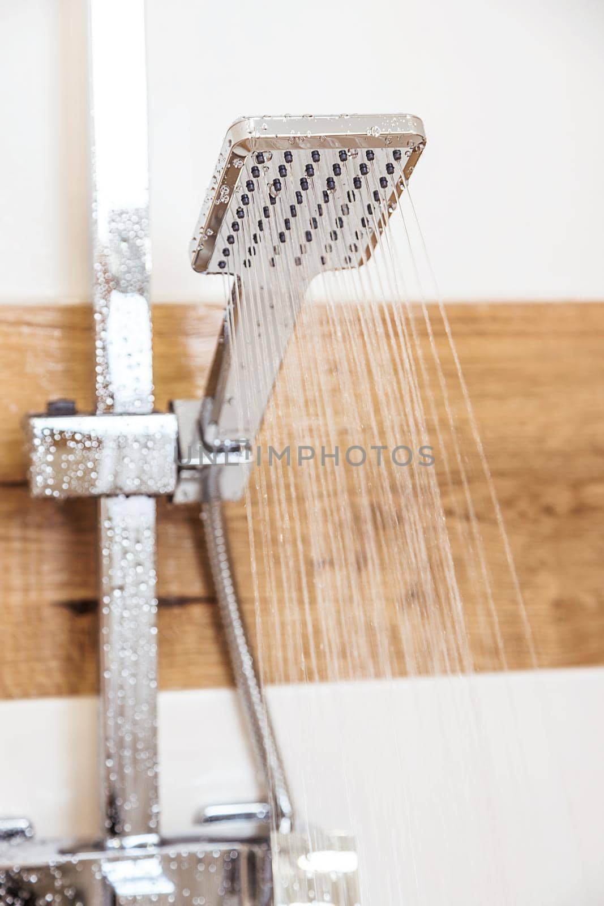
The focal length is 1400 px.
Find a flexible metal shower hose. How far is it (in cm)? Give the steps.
Pixel: (244, 664)
Edge pixels: (209, 490), (285, 830)
Size in pixels = √((285 - 209)² + (830 - 490)²) = 348 px
Real size ≈ 20.7 cm
Depth = focal length · real size / size in pixels = 1400 · 20.7 / 348 = 83.3 cm
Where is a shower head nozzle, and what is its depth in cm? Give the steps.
Pixel: (288, 244)
Edge pixels: (220, 491), (342, 116)
Size in pixels = √((342 - 220)² + (491 - 116)²) = 394 px
Real size ≈ 19.2 cm
Depth = focal length · real size / size in pixels = 1400 · 19.2 / 394 = 68.2 cm
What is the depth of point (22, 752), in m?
0.825
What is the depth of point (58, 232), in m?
0.862
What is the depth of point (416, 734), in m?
0.858
